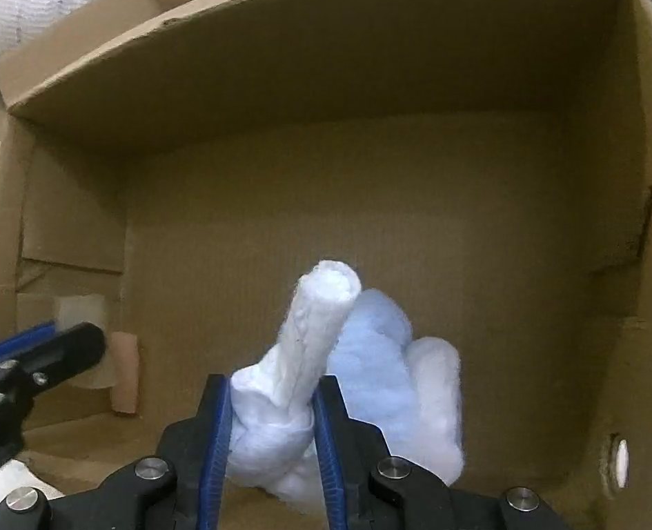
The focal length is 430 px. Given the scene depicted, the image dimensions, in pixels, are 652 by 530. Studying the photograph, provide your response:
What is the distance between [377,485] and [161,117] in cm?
20.2

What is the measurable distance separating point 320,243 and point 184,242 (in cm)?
8.6

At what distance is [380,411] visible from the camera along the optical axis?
0.142 meters

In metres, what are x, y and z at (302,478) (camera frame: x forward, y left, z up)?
(0.111, 0.005, -0.061)

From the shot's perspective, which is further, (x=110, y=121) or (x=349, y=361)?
(x=110, y=121)

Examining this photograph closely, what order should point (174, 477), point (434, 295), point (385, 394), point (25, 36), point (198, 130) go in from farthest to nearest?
1. point (25, 36)
2. point (198, 130)
3. point (434, 295)
4. point (385, 394)
5. point (174, 477)

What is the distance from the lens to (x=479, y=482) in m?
0.166

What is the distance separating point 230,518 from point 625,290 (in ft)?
0.547

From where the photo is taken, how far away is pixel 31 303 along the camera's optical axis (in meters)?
0.189

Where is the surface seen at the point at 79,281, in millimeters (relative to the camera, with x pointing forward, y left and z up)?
(223, 146, -9)

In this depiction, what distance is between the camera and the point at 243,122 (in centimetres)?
21.7

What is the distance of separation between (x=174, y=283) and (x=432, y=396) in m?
0.161

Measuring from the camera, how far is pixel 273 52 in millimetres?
149

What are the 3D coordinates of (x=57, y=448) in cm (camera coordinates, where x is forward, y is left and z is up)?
(16.6, 13.2, -9.2)

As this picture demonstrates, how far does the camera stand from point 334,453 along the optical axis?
0.082m

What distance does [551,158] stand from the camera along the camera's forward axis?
176 millimetres

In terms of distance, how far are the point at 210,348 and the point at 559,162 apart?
0.671ft

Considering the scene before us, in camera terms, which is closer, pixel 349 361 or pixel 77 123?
pixel 349 361

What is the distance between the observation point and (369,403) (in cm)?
14.2

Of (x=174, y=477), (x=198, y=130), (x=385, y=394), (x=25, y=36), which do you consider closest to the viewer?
(x=174, y=477)

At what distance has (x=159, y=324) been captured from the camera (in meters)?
0.239

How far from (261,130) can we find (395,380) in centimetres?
15.4

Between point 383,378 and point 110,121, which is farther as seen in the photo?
point 110,121
